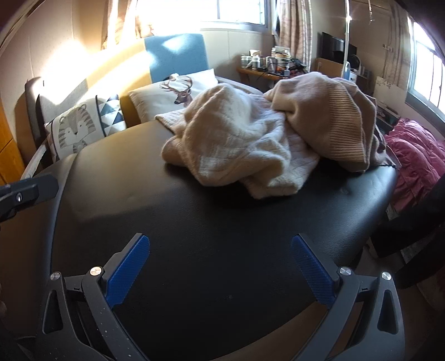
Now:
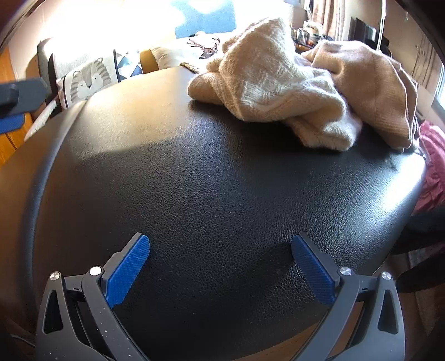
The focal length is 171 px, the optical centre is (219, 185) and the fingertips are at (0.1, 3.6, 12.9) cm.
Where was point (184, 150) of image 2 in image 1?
[161, 215]
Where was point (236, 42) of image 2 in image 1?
[192, 119]
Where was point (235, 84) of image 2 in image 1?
[194, 159]
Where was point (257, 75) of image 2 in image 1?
[210, 149]
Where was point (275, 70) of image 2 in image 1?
[225, 141]
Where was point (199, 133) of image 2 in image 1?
[172, 198]
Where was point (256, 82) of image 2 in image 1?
[210, 155]
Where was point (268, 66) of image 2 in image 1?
[218, 139]
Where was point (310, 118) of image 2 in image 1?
[257, 176]
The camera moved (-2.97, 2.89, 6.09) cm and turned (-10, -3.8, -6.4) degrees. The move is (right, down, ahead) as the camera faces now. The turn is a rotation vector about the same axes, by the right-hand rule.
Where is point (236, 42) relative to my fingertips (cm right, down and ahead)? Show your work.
Match in image 1: (192, 119)
Lens distortion: too large to triangulate
Depth ≈ 13.7 cm
Right of the camera ≈ 1.9 cm
Down from the camera ≈ -15.6 cm
From the fingertips = (right, down, depth) - fingertips = (1.9, -15.6, 13.7) - (0.1, 3.6, 12.9) = (1.8, -19.2, 0.8) cm
Between the fingers? no
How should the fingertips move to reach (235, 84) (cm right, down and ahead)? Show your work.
Match in image 1: (194, 159)
Lens distortion: too large to triangulate
Depth ≈ 15.4 cm
Right of the camera ≈ 1.7 cm
Down from the camera ≈ -10.5 cm
From the fingertips = (right, down, depth) - fingertips = (1.7, -10.5, 15.4) - (0.1, 3.6, 12.9) = (1.6, -14.1, 2.5) cm
Between the fingers? no
